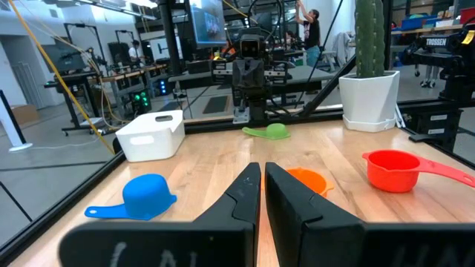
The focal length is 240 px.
(1) Camera's-eye view: which sideways move, right or left, would risk hitting the orange measuring cup at (315, 182)?
[A] right [B] left
Solution: A
(2) Trimming the picture from its left side, which would disappear sooner: the orange measuring cup at (315, 182) or the blue cup at (149, 199)?
[A] the orange measuring cup [B] the blue cup
Solution: B
(3) A puck slides from the blue cup at (149, 199) horizontally toward the left border of the image. Will it go over the image's central vertical line?
[A] yes [B] no
Solution: B
